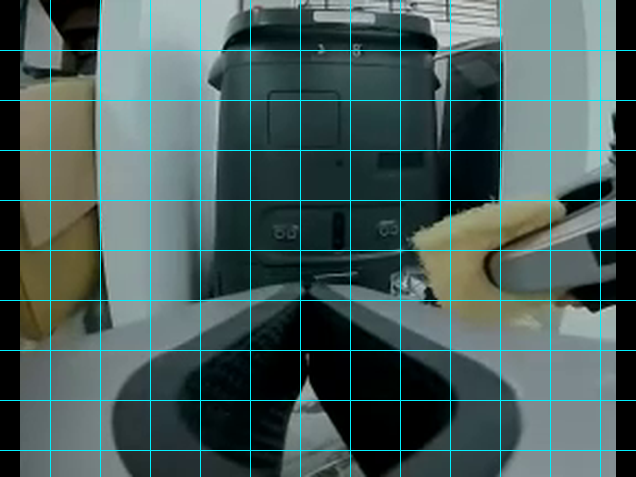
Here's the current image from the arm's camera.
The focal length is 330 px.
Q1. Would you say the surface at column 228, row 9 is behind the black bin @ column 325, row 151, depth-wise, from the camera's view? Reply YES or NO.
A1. YES

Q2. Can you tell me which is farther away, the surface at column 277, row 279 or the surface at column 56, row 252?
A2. surface at column 277, row 279

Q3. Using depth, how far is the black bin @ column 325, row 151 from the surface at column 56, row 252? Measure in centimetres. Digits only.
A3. 58.0

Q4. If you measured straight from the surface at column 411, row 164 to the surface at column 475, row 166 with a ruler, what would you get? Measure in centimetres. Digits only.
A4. 37.6

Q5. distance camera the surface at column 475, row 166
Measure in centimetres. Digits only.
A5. 98.9

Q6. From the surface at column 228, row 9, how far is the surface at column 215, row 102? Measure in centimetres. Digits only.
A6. 52.1

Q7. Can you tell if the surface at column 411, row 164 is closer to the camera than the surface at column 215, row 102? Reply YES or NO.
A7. YES

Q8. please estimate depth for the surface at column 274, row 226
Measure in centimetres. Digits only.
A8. 75.3

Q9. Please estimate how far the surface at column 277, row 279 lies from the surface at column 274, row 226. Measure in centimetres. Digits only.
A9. 12.5

